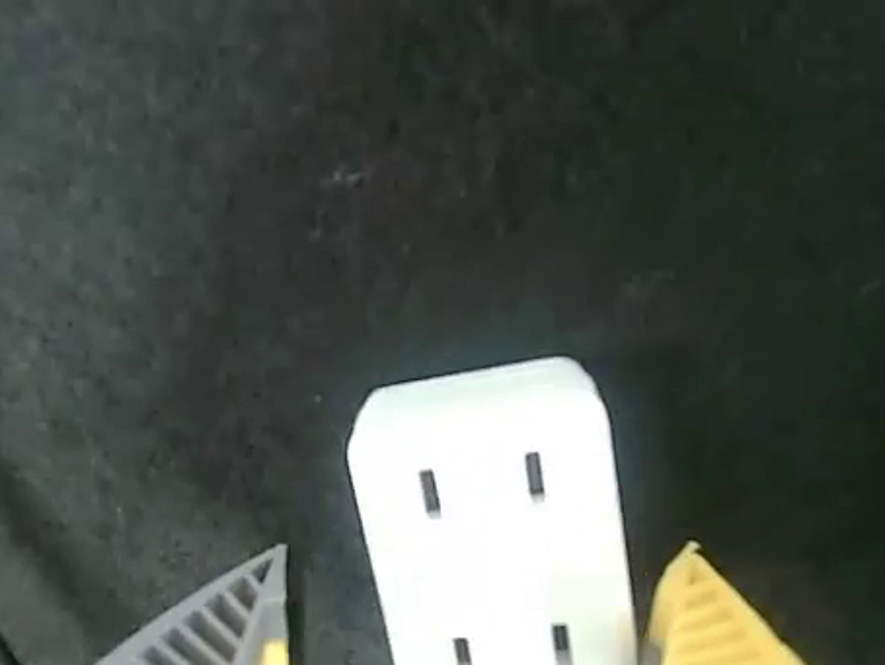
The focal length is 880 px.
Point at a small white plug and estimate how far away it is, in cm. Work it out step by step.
Location: (486, 474)
Edge pixels: (383, 602), (627, 559)
Apparent size = sqrt((627 - 383)^2 + (602 - 559)^2) = 248 px
Real size ≈ 2.9 cm
Distance = focal length * real size / apparent size = 880 * 2.9 / 248 = 10.3 cm
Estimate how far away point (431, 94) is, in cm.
10.7
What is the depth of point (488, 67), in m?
0.105
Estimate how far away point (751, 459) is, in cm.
11.4
